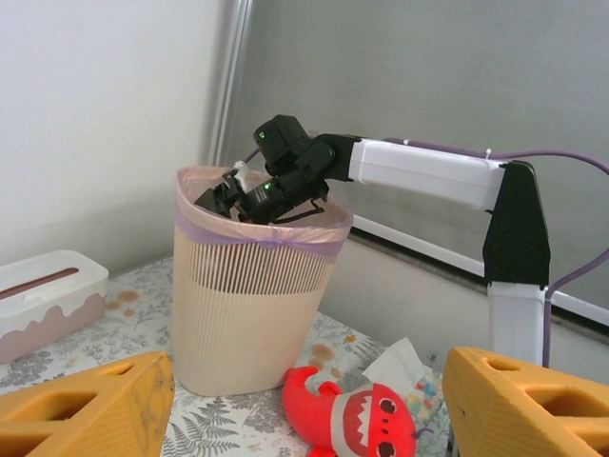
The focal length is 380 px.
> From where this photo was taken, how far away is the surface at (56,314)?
57.2 cm
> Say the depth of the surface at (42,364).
55.3 cm
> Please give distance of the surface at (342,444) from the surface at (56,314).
46.4 cm
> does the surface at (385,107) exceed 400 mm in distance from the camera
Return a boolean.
True
